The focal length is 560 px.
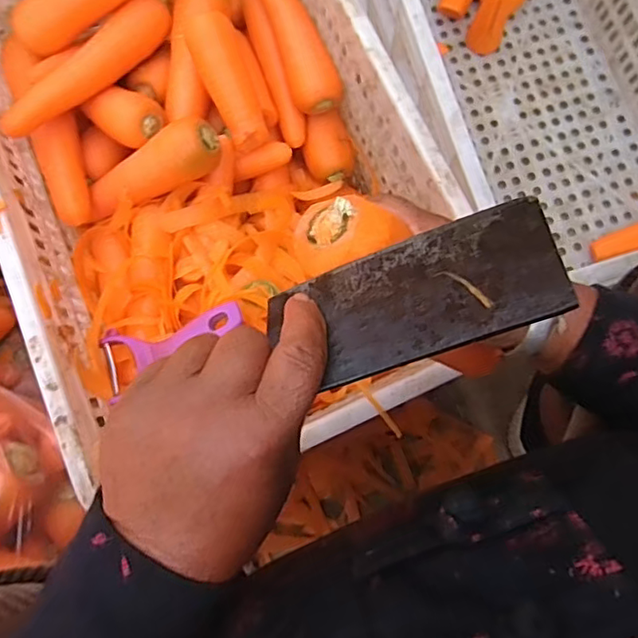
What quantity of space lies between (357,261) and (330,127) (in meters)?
0.368

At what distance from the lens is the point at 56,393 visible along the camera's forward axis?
0.420 meters

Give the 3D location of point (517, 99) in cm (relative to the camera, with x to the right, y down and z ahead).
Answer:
(26.1, -29.7, 71.7)

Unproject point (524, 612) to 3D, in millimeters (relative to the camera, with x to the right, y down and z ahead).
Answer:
(64, 89, 196)

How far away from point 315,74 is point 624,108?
43.4cm

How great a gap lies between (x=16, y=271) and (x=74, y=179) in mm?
145

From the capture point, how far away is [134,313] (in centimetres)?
52.0

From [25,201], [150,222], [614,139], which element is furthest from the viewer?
[614,139]

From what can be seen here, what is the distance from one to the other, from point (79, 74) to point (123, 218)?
0.463ft

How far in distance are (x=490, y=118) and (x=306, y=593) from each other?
0.652m

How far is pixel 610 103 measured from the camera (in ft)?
2.323

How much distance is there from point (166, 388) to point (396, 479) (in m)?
0.512

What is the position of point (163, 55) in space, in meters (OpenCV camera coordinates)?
(-0.163, -0.278, 0.548)

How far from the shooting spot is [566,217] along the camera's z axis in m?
0.705

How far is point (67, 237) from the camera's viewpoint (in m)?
0.570

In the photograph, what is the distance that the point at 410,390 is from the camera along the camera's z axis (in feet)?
1.394

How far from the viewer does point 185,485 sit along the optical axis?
0.214 metres

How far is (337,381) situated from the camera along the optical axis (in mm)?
228

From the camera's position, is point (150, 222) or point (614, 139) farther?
point (614, 139)

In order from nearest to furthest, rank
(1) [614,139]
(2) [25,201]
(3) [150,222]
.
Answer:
1. (2) [25,201]
2. (3) [150,222]
3. (1) [614,139]

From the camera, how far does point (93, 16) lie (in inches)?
19.71
